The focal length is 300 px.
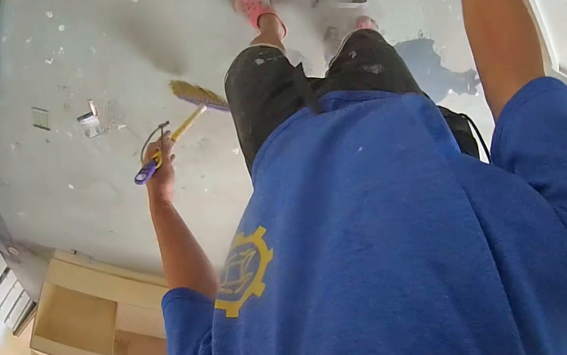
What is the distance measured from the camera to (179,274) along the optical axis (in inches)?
18.02

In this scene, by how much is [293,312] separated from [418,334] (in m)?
0.091

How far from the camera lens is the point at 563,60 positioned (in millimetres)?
986

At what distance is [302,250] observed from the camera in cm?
23.1

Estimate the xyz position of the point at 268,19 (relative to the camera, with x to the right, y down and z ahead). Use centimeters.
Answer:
(-6.1, -58.7, 101.9)

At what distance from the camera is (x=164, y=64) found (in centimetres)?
117.0

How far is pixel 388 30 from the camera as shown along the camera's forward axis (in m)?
1.183

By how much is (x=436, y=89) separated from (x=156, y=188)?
1.441 m

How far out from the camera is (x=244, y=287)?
0.845ft

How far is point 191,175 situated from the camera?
1.775m

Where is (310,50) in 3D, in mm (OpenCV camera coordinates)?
(112, -528, 1187)

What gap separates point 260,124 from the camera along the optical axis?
0.559m

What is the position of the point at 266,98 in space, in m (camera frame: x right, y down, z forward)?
(-0.034, -0.156, 0.585)

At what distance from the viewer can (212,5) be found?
40.52 inches
